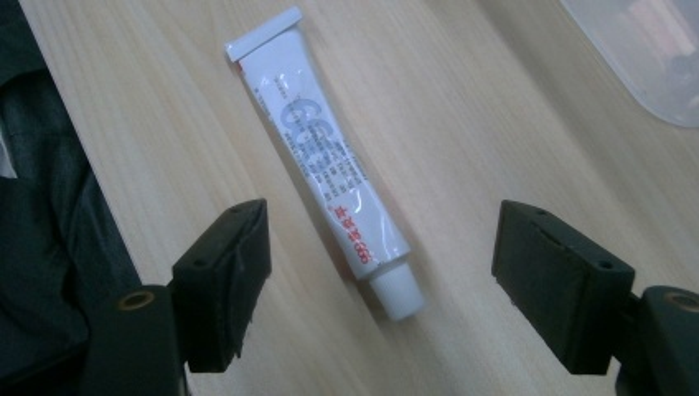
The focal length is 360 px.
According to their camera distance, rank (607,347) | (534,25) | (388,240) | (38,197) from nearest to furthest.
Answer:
1. (607,347)
2. (388,240)
3. (534,25)
4. (38,197)

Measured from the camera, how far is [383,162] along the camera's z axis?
0.478 ft

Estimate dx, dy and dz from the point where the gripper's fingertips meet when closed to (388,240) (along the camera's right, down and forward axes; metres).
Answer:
(0.004, 0.007, 0.007)

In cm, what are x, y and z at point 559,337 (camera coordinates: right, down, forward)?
(4.3, 2.9, 7.3)

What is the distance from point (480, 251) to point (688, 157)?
105 mm

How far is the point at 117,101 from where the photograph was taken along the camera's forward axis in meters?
0.145

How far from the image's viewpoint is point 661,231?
14.7cm

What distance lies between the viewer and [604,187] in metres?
0.150

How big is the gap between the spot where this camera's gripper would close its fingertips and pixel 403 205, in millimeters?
33

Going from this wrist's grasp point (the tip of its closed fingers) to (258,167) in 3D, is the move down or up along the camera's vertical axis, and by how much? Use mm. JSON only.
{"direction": "up", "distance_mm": 19}

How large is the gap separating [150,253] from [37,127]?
17.2cm

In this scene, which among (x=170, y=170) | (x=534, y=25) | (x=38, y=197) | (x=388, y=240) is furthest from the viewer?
(x=38, y=197)

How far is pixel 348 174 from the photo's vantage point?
0.125m

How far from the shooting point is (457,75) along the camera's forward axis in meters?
0.156

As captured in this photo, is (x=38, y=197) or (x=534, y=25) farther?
(x=38, y=197)

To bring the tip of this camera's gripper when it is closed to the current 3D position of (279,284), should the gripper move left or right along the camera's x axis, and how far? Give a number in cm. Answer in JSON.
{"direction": "left", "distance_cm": 3.4}

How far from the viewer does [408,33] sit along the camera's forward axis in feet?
0.522

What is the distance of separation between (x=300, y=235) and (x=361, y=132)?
0.159 ft

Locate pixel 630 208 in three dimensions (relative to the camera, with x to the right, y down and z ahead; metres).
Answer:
(0.118, 0.005, 0.148)

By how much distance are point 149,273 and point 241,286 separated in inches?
2.96

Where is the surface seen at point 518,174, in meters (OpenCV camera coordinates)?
(0.070, -0.010, 0.148)

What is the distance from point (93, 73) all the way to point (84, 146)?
32 millimetres

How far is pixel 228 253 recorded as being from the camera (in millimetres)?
72

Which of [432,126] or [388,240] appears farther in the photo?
[432,126]

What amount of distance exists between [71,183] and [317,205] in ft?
0.636

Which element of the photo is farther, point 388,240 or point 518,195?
point 518,195

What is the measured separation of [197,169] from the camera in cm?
14.0
